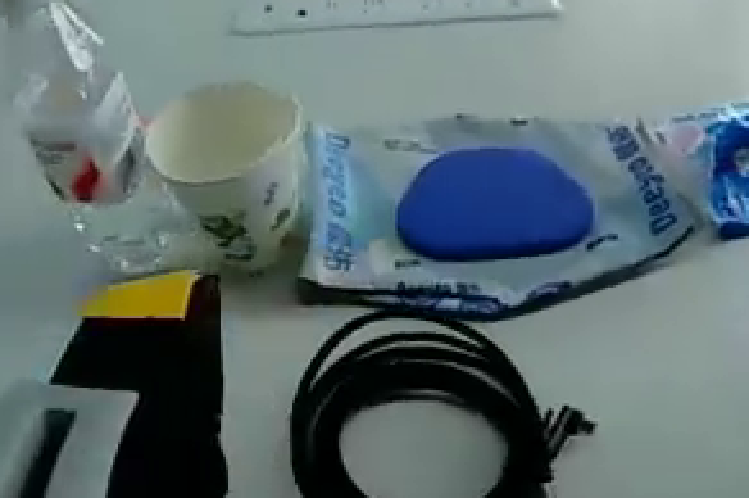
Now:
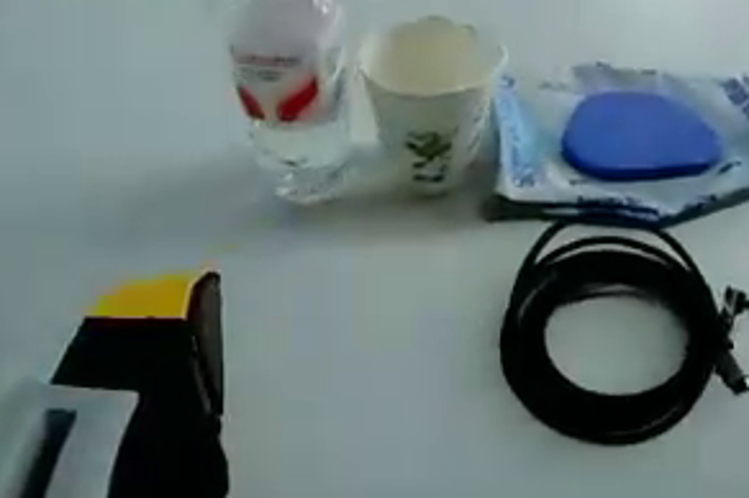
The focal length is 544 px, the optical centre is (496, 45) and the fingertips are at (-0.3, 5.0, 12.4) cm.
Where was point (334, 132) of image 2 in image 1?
[141, 207]
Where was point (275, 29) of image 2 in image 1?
[57, 112]
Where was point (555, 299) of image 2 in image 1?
[354, 401]
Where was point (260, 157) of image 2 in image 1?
[81, 232]
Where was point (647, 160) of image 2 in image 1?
[496, 235]
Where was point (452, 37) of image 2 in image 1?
[252, 105]
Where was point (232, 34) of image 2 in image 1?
[27, 117]
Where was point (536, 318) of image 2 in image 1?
[331, 422]
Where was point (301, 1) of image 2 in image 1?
[66, 85]
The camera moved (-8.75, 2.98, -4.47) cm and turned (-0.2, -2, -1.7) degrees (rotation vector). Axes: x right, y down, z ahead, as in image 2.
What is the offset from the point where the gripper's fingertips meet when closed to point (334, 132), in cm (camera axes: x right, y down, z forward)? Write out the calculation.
Same point in image 1: (141, 207)
Lens distortion: too large to triangulate
Estimated depth ≈ 26.2 cm
Right of the camera ≈ -8.1 cm
Down from the camera ≈ 4.4 cm
Offset = (right, down, depth) - fingertips = (-8.1, 4.4, 26.2) - (-0.3, 5.0, 12.4) = (-7.8, -0.6, 13.8) cm
Between the fingers? no
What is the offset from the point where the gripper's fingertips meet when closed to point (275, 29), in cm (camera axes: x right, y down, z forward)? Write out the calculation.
Same point in image 1: (57, 112)
Lens distortion: too large to triangulate
Estimated depth ≈ 21.7 cm
Right of the camera ≈ -9.4 cm
Down from the camera ≈ -0.7 cm
Offset = (right, down, depth) - fingertips = (-9.4, -0.7, 21.7) - (-0.3, 5.0, 12.4) = (-9.1, -5.7, 9.3) cm
Between the fingers? no
